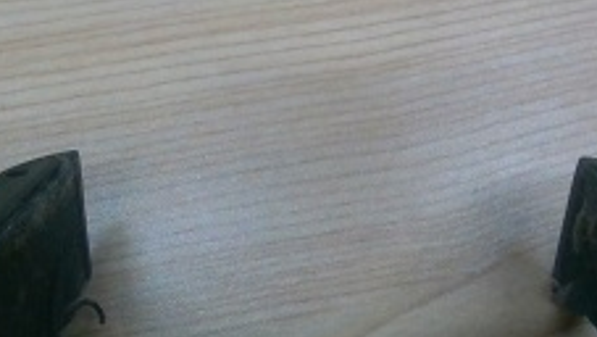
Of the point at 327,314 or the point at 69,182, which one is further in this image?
the point at 327,314

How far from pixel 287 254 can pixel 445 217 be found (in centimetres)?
3.2

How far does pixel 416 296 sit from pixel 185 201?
0.155 feet

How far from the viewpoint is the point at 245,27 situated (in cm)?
12.9

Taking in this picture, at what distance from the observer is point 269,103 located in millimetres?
121

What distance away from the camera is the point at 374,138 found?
0.119 m

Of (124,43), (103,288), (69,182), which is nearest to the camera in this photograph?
(69,182)

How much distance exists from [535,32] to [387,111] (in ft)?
0.135

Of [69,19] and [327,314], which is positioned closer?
[327,314]

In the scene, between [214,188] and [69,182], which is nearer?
[69,182]

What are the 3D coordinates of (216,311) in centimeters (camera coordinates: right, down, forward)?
(-1.5, 2.6, 10.3)

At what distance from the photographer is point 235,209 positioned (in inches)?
4.37

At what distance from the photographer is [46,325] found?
0.249ft

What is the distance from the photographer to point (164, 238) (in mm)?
108

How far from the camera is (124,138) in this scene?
4.56 inches

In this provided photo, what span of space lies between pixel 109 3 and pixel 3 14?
2.4cm

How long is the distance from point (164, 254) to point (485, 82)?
3.03 inches

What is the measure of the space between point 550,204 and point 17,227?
0.316 ft

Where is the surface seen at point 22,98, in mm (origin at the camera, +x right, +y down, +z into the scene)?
(-59, -15, 118)

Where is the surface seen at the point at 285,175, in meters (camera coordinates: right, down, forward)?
(-0.003, 0.001, 0.115)

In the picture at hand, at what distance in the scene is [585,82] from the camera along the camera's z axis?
0.127m

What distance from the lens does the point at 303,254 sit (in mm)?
108

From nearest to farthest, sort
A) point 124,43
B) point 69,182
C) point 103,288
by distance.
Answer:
point 69,182 < point 103,288 < point 124,43
